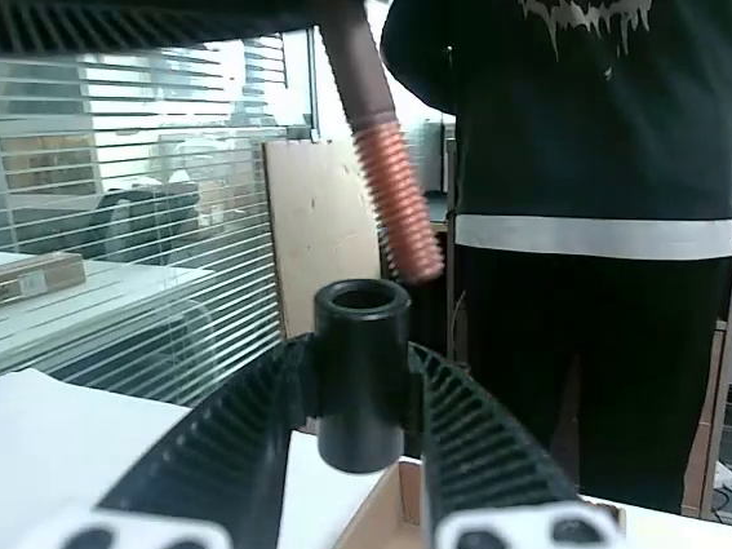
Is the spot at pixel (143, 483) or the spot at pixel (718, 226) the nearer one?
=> spot at pixel (143, 483)
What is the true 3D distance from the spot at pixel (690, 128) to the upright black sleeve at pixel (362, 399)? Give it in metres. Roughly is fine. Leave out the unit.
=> 0.72
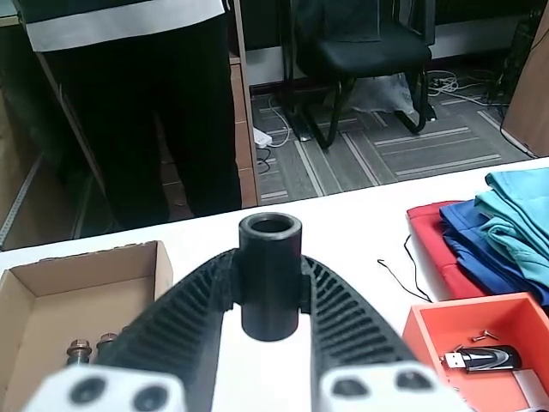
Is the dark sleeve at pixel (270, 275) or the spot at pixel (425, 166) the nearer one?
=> dark sleeve at pixel (270, 275)
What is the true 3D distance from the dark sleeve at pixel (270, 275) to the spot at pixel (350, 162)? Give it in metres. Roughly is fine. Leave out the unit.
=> 1.48
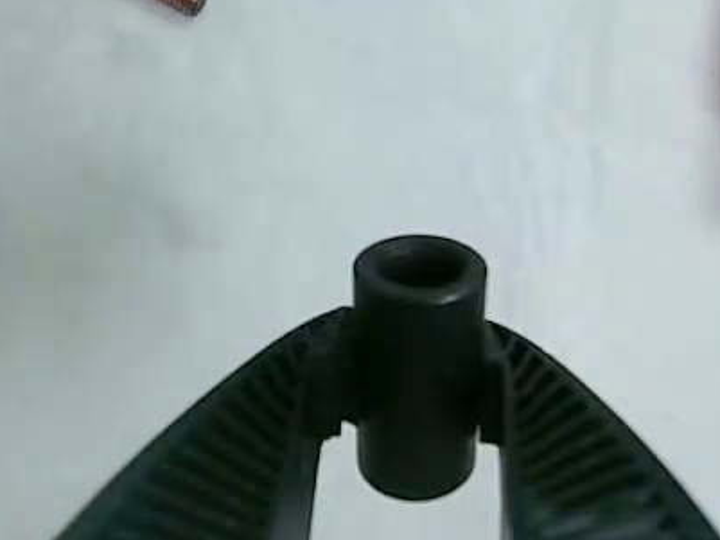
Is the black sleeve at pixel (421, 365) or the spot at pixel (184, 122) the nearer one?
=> black sleeve at pixel (421, 365)
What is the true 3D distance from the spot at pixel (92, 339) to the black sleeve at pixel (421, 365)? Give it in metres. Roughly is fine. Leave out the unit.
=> 0.13
